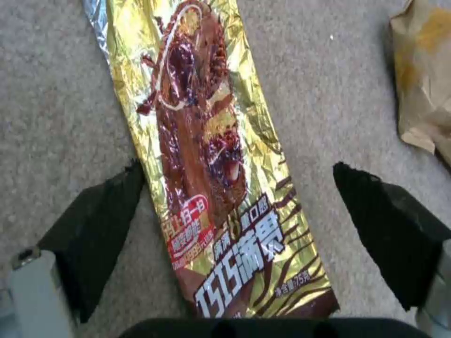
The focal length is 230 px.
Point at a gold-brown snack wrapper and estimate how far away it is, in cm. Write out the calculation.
Position in the image: (244, 258)
Edges: (147, 177), (276, 134)
Size in pixels = sqrt((276 - 147)**2 + (177 - 134)**2) = 136 px
Real size ~ 7.0 cm
Depth = focal length * real size / size in pixels = 230 * 7.0 / 136 = 11.8 cm
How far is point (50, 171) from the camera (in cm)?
10.0
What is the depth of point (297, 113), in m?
0.161
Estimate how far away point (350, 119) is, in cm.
18.5
